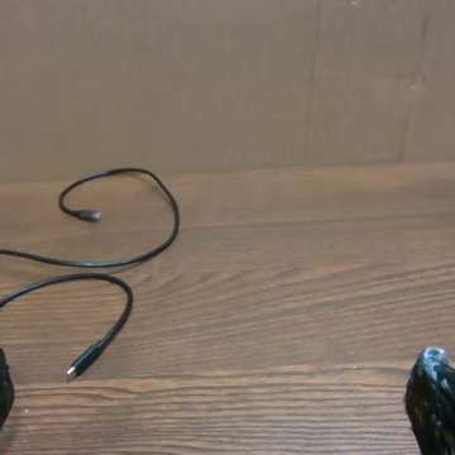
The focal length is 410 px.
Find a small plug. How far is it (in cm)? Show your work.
Pixel: (90, 355)
Edge pixels: (67, 378), (99, 346)
Size in pixels = √((99 - 67)² + (378 - 346)²) = 45 px
Real size ≈ 3.2 cm
Distance from the camera = focal length · real size / size in pixels = 410 · 3.2 / 45 = 29.2 cm
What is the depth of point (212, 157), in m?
0.61
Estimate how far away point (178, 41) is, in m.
0.53
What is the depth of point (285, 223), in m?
0.48
